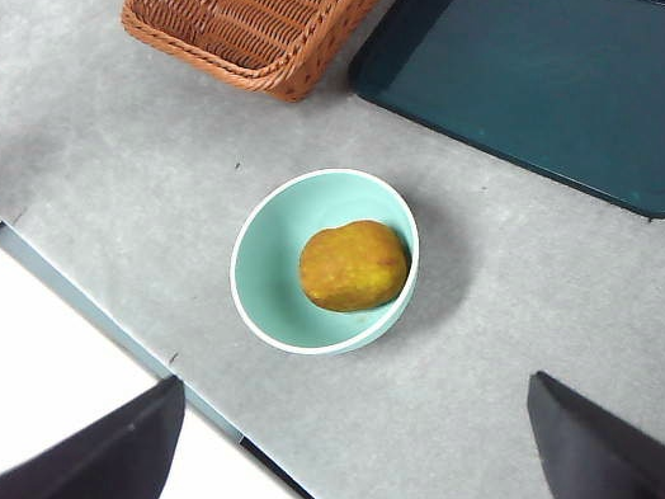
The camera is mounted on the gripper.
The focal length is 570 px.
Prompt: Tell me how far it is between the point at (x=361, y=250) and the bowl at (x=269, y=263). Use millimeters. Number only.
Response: 71

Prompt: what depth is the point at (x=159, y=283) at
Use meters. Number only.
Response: 0.446

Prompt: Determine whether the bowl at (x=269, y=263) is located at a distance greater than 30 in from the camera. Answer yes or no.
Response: no

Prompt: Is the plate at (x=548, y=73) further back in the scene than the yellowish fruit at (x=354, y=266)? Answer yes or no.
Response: yes

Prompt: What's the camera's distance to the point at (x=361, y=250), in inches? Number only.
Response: 13.6

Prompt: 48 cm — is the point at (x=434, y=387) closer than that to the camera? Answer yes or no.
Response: yes

